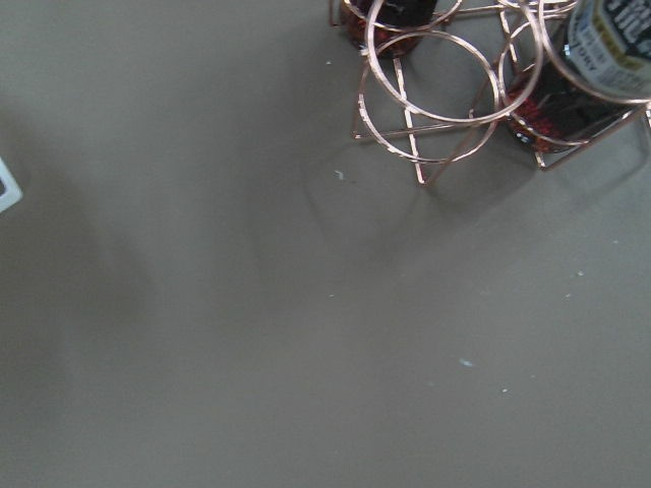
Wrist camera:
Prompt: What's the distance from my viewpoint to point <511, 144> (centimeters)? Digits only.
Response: 35.2

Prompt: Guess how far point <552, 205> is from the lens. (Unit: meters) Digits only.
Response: 0.346

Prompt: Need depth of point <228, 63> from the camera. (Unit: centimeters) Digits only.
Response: 35.8

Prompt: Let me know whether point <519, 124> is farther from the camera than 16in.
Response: No.

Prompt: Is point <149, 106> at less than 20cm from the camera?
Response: No.

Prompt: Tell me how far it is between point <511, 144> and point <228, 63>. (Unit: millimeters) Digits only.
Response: 221

